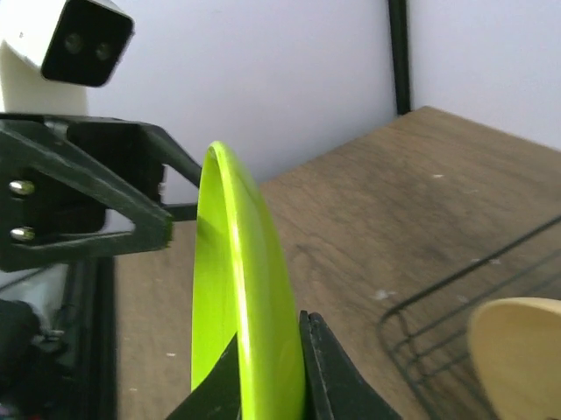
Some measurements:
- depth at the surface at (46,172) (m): 0.142
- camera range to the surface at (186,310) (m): 0.477
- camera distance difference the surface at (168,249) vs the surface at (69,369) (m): 0.164
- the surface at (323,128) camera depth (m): 0.752
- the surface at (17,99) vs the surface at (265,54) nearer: surface at (17,99)
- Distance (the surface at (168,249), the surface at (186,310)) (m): 0.151
